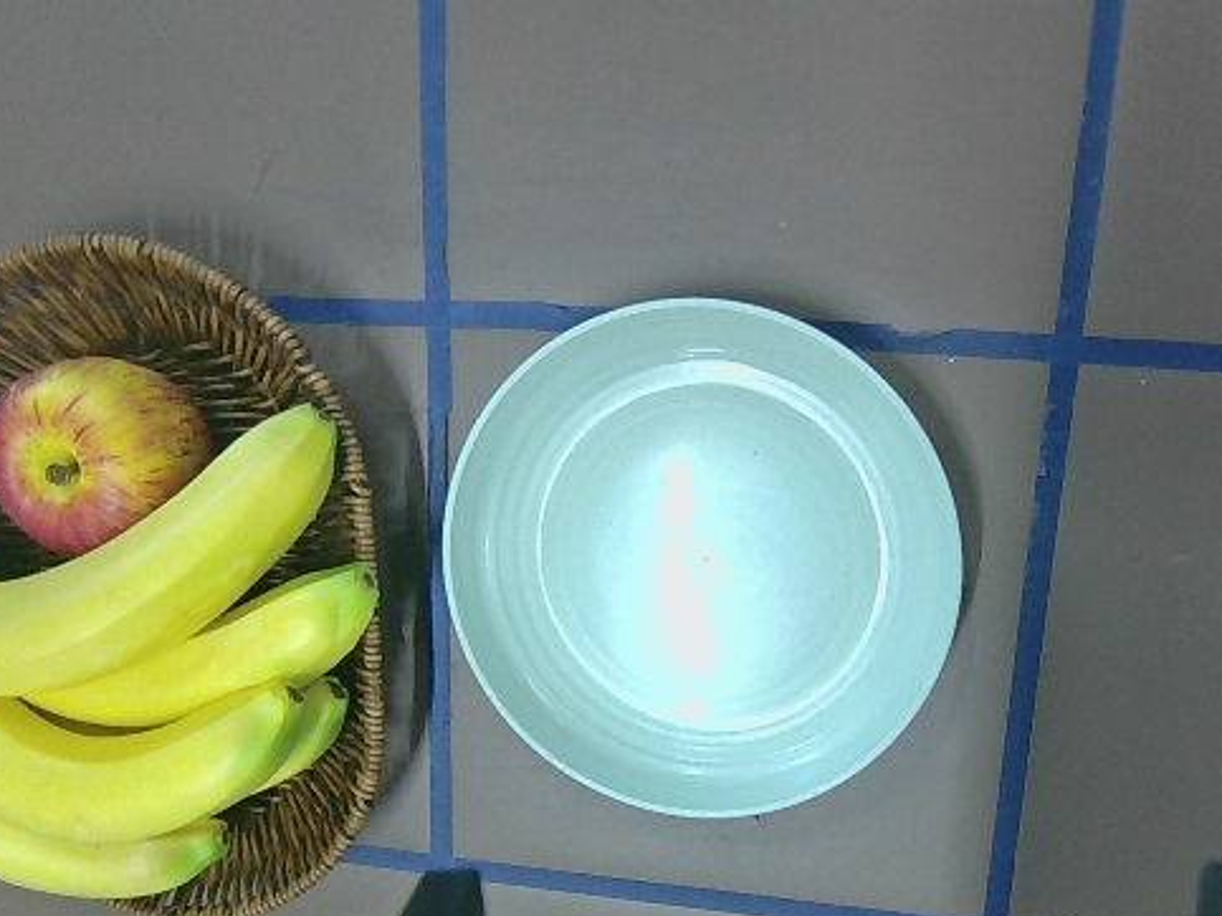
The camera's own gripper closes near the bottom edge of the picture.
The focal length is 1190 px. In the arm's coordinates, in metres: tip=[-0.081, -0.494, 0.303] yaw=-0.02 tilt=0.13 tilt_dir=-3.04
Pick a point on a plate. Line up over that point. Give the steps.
Plate: pixel (702, 563)
Going straight down, the gripper lands at: (904, 537)
Offset right in the picture ≈ -0.078 m
Offset up in the picture ≈ -0.012 m
Picture right, in the arm's axes = (cos(yaw), sin(yaw)) = (cos(-0.02), sin(-0.02)) = (1.000, -0.020)
Picture up, in the arm's axes = (-sin(yaw), cos(yaw)) = (0.020, 1.000)
Move = offset right × picture right + offset up × picture up = -0.078 × (1.000, -0.020) + (-0.012) × (0.020, 1.000) = (-0.078, -0.010) m
Target = tip + move = (-0.081, -0.494) + (-0.078, -0.010) = (-0.159, -0.504) m
Length of the move = √((-0.078)² + (-0.010)²) = 0.079 m
Lined up before the move (within 0.02 m)? 0.079 ≥ 0.02, so no
